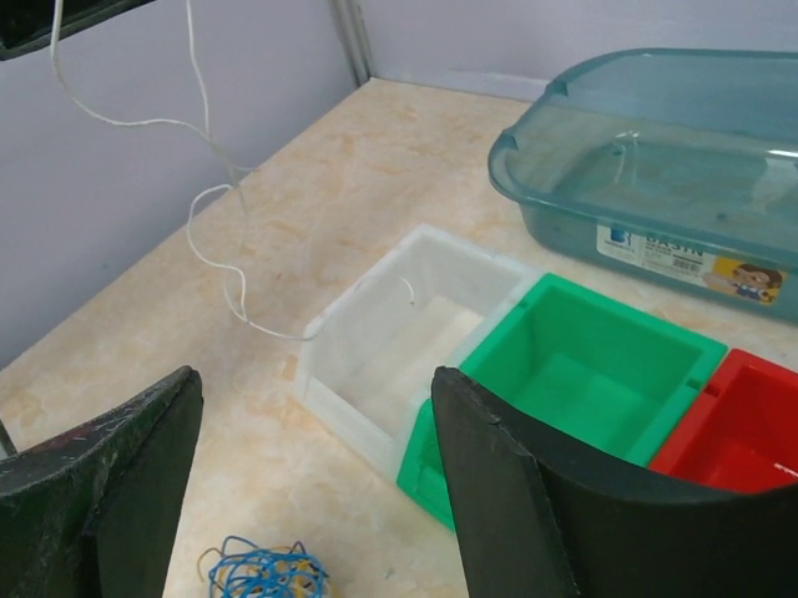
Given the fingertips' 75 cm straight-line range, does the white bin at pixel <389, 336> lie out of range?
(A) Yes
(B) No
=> B
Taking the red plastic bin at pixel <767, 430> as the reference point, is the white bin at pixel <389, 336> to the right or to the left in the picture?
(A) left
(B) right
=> A
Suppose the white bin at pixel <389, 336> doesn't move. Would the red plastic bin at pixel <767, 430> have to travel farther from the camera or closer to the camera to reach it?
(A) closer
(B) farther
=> B
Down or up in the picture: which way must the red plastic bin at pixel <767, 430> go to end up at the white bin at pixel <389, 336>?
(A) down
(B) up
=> B
